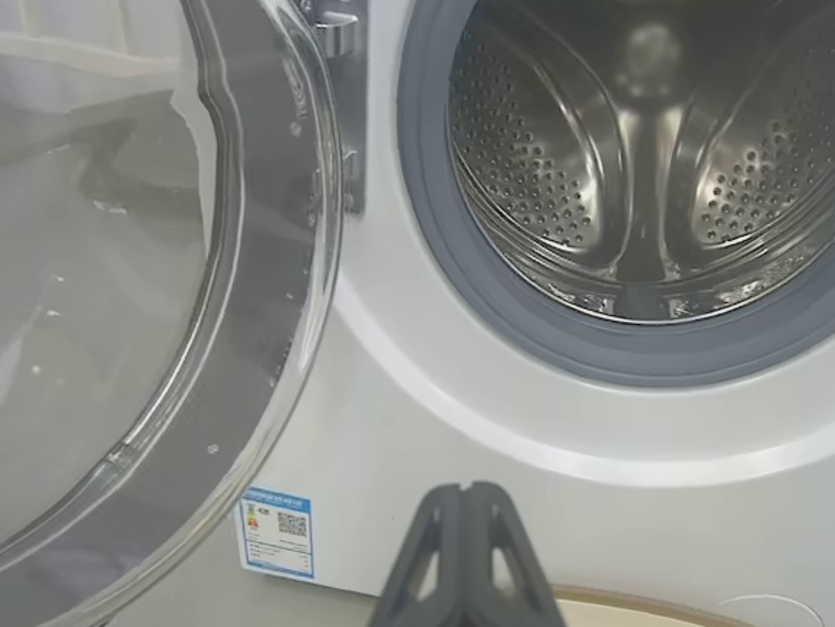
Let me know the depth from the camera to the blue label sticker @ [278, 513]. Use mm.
579 mm.
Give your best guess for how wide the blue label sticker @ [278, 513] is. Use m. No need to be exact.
0.06 m.
